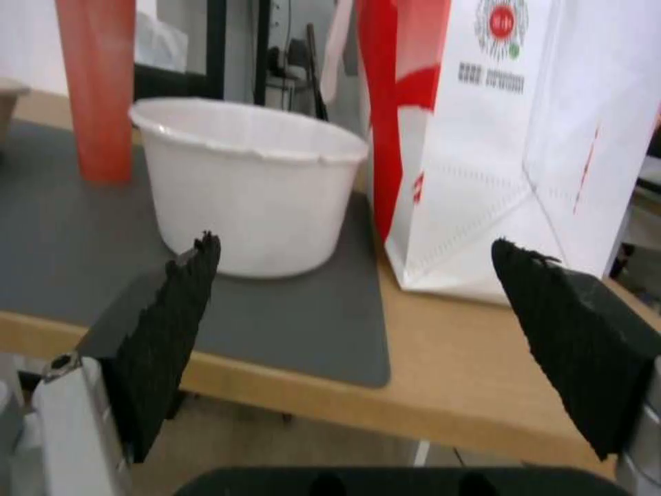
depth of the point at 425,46 About 0.284 meters
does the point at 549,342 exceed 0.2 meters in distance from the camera No
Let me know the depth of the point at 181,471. About 1.053 meters
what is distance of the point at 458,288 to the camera About 0.329 meters
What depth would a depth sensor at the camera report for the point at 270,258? About 0.294 meters
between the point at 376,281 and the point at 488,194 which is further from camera The point at 376,281
